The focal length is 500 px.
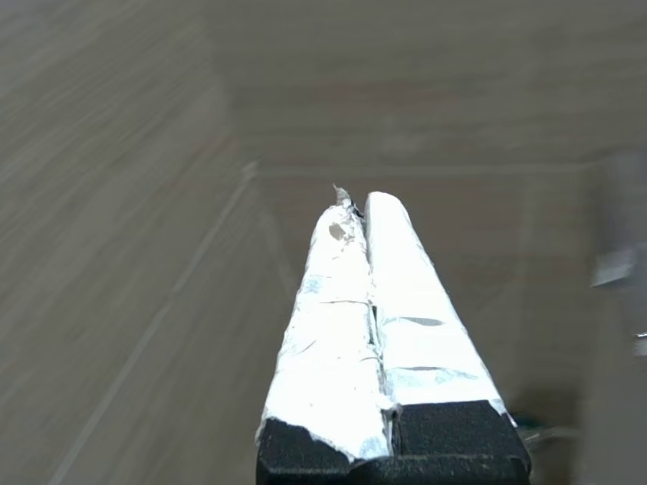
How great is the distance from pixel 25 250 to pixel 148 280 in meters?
0.10

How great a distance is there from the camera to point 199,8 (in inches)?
12.86

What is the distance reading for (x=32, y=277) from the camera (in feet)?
0.79

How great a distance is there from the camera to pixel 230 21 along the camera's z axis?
0.33m

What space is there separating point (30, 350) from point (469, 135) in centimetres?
30.4

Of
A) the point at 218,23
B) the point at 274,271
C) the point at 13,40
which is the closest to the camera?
the point at 13,40

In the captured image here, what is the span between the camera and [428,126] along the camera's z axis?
358mm

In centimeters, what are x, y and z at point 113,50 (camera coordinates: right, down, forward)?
(-12.5, -11.4, 29.1)

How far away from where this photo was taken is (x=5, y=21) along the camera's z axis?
0.22 meters

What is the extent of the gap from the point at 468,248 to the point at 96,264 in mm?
300

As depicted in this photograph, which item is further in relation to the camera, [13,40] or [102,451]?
[102,451]

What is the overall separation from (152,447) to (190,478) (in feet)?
0.22

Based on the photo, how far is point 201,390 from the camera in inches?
15.78

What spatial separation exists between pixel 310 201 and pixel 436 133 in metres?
0.12

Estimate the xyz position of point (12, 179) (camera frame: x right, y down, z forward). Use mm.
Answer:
(-147, -30, 229)

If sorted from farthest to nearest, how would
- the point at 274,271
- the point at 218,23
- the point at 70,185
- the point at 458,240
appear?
the point at 274,271 → the point at 458,240 → the point at 218,23 → the point at 70,185

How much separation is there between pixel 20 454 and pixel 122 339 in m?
0.09

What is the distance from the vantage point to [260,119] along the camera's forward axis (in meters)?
0.38

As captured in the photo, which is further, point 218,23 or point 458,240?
point 458,240

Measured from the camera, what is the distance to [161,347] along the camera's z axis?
347 millimetres

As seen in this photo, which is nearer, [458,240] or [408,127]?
[408,127]

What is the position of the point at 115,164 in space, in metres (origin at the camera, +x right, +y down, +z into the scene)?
(-0.126, -0.047, 0.296)

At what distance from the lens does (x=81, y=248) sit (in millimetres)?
272
